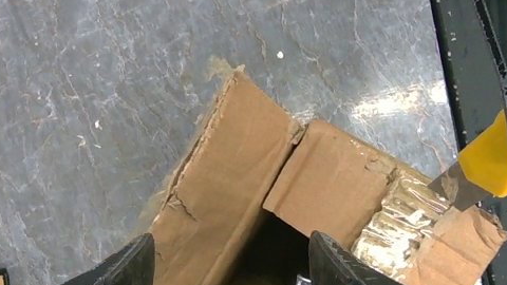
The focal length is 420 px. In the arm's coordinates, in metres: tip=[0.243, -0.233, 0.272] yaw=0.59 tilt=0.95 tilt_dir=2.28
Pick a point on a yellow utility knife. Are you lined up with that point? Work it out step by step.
Yellow utility knife: at (484, 172)
Where the gripper would land, going straight down: (250, 237)
Gap right in the picture ≈ 0.090 m
Gap up in the picture ≈ 0.024 m
Picture right, in the arm's axes = (cos(yaw), sin(yaw)) = (cos(0.59), sin(0.59)) = (0.831, 0.556)
Picture up, in the arm's axes = (-sin(yaw), cos(yaw)) = (-0.556, 0.831)
Move = gap right * picture right + gap up * picture up = 0.090 * (0.831, 0.556) + 0.024 * (-0.556, 0.831) = (0.061, 0.070) m
Goal = tip + move = (0.243, -0.233) + (0.061, 0.070) = (0.304, -0.163) m
Length of the move = sqrt(0.061^2 + 0.070^2) = 0.093 m
Lined up (within 0.02 m)? 0.093 >= 0.02, so no
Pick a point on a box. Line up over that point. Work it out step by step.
Box: at (263, 181)
Where the gripper would land, going straight down: (250, 237)
Gap right in the picture ≈ 0.007 m
Gap up in the picture ≈ 0.027 m
Picture right, in the arm's axes = (cos(yaw), sin(yaw)) = (cos(0.59), sin(0.59)) = (0.831, 0.556)
Picture up, in the arm's axes = (-sin(yaw), cos(yaw)) = (-0.556, 0.831)
Move = gap right * picture right + gap up * picture up = 0.007 * (0.831, 0.556) + 0.027 * (-0.556, 0.831) = (-0.009, 0.026) m
Goal = tip + move = (0.243, -0.233) + (-0.009, 0.026) = (0.234, -0.207) m
Length of the move = sqrt((-0.009)^2 + 0.026^2) = 0.028 m
Lined up before the move (within 0.02 m)? 0.028 >= 0.02, so no
